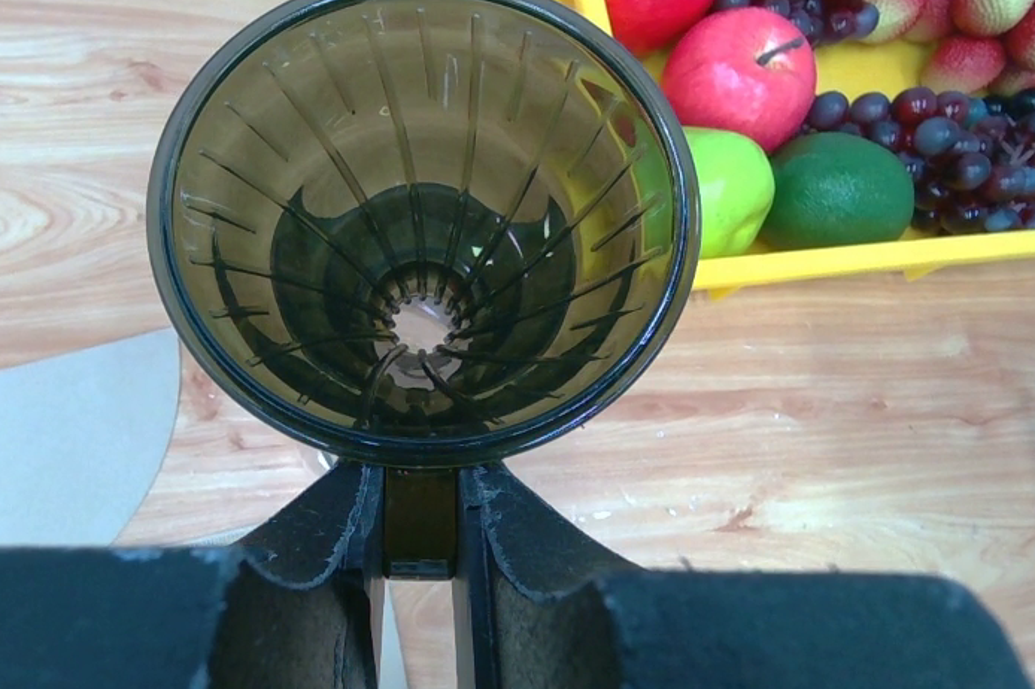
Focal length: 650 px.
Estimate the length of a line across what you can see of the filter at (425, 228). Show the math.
True size ≈ 10.1 cm
Opposite edges: (149, 228), (697, 228)
Size in the image = 697 − 149 = 548 px
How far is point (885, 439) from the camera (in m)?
0.36
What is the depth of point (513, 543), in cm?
7.9
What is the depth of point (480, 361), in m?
0.17
